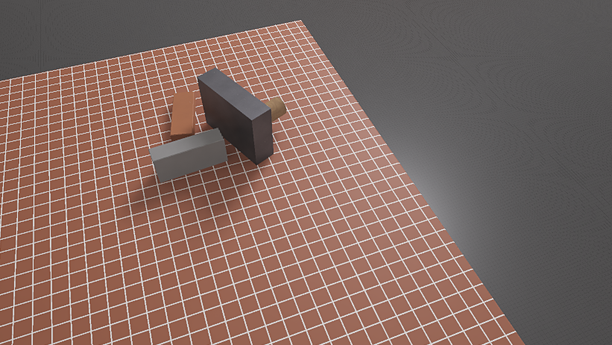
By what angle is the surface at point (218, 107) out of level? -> 90°
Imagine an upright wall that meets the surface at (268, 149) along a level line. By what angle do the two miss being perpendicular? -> 90°
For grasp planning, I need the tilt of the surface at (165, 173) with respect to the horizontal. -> 90°
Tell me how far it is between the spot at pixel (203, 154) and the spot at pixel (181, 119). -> 3.3 inches
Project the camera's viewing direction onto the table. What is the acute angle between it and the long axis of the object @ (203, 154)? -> 63°
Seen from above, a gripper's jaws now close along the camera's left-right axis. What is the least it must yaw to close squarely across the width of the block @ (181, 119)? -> 9°
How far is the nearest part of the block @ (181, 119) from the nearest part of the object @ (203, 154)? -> 1.1 inches
